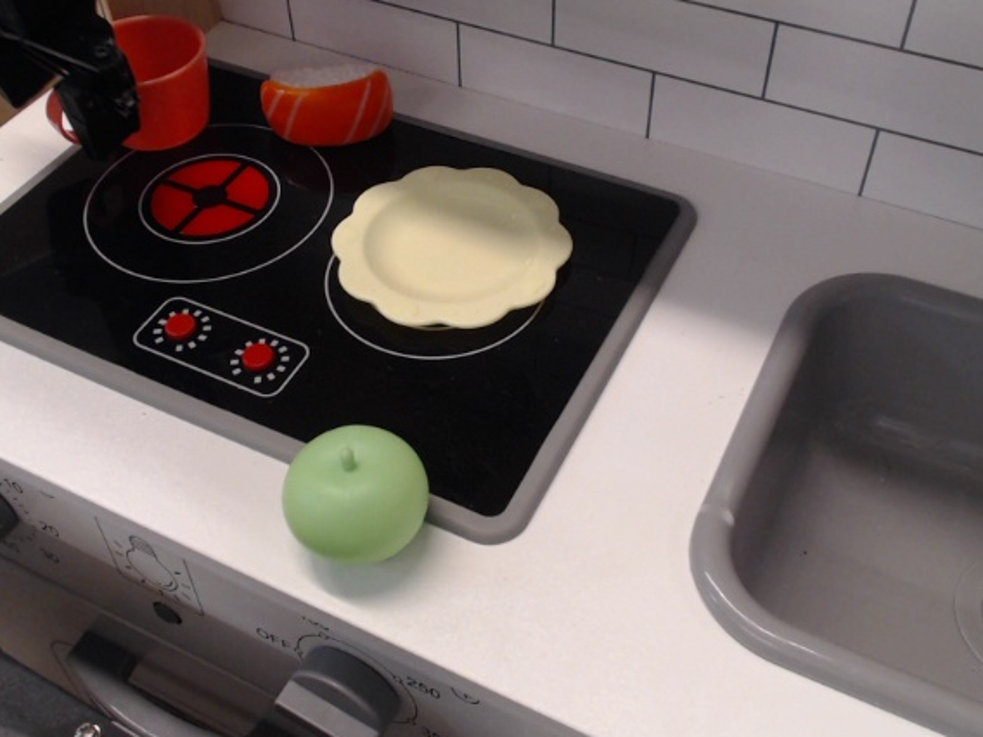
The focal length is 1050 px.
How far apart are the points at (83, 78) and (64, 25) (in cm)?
2.2
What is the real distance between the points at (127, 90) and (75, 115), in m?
0.026
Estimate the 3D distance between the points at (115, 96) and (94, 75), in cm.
1.1
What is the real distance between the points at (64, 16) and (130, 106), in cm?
4.2
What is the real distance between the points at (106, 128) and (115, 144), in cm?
1.1
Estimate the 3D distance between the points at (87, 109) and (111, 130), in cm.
3.2
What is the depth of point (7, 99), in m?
0.472
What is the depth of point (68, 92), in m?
0.419
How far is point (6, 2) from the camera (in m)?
0.395
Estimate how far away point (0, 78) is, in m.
0.461
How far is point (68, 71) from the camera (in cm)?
42.8
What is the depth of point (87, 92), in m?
0.418
